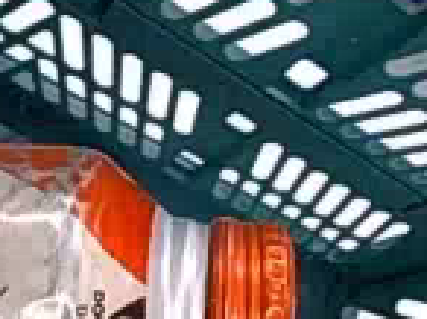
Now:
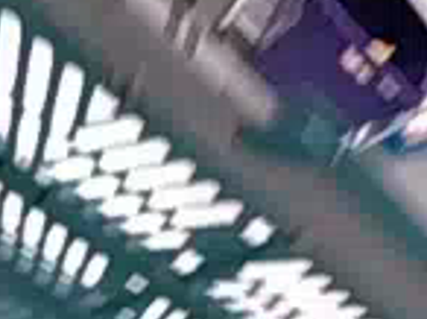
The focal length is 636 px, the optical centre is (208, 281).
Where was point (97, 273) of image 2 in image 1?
[189, 119]
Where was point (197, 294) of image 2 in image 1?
[320, 123]
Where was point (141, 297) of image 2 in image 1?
[248, 142]
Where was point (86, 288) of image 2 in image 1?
[179, 141]
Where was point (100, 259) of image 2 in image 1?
[189, 99]
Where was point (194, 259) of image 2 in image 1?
[318, 69]
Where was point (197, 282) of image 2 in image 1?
[319, 104]
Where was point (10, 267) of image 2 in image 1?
[87, 134]
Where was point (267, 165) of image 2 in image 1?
out of view
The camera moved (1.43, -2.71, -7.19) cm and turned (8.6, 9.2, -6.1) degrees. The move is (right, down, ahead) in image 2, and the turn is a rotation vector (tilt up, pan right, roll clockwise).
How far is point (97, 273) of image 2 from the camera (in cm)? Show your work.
Match in image 1: (189, 119)
Lens distortion: small
With the camera's turn undone = (189, 119) rotated by (-8.6, -9.2, 6.1) degrees = (100, 209)
Disparity in y = 209 - 273 = -64 px
Pixels from centre = 209 - 281 = -72 px
Depth = (focal length * move down - pixels from centre * move ahead) / disparity = (636 * (-2.71) - (-72) * (-7.19)) / (-64) = (-1723.56 - 517.68) / (-64) = -2241.24 / (-64) = 35.0 cm
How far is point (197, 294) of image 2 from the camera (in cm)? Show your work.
Match in image 1: (320, 123)
Lens distortion: small
With the camera's turn undone = (320, 123) rotated by (-8.6, -9.2, 6.1) degrees = (226, 230)
Disparity in y = 230 - 294 = -64 px
Pixels from centre = 230 - 281 = -51 px
Depth = (focal length * move down - pixels from centre * move ahead) / disparity = (636 * (-2.71) - (-51) * (-7.19)) / (-64) = (-1723.56 - 366.69) / (-64) = -2090.25 / (-64) = 32.7 cm
